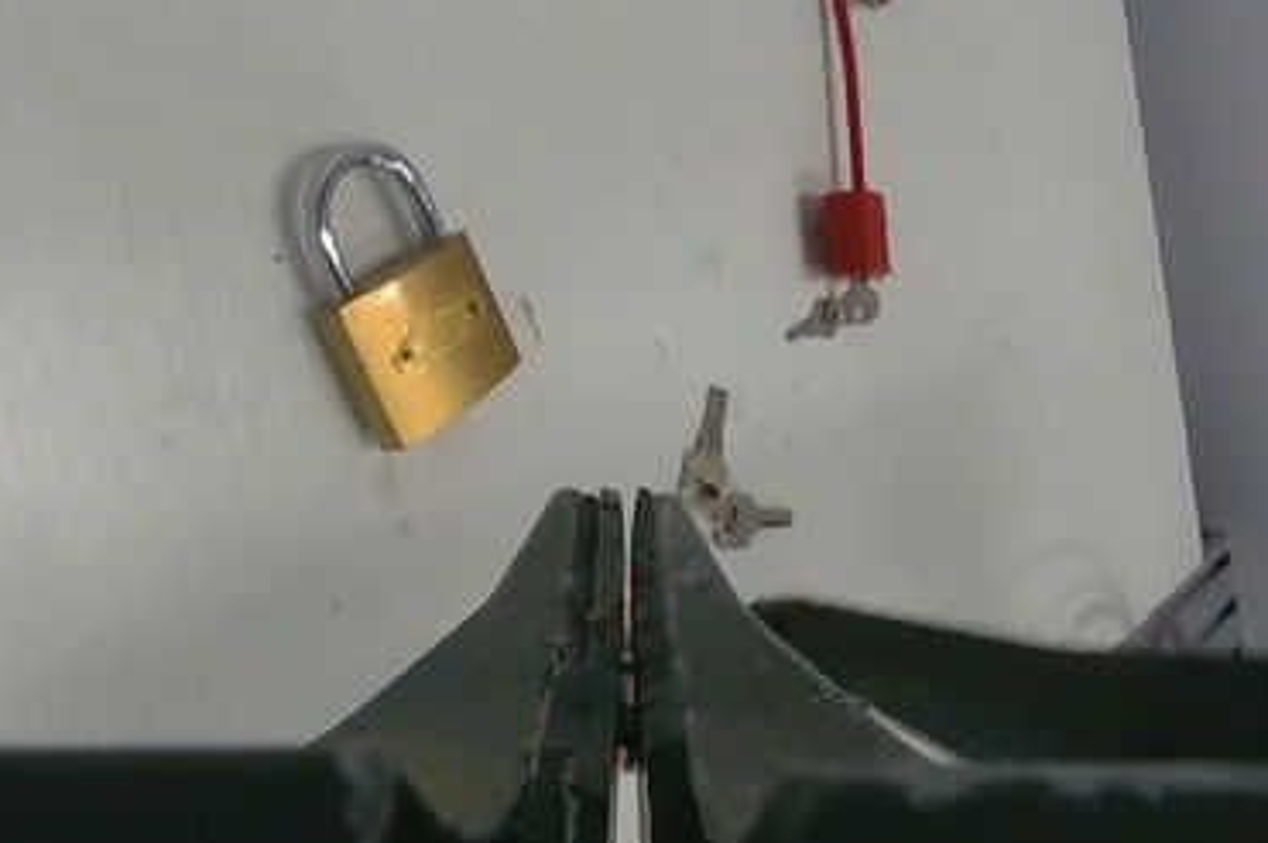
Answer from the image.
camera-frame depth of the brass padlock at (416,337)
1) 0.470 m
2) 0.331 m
2) 0.331 m
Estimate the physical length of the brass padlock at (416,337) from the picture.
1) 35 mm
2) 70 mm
2) 70 mm
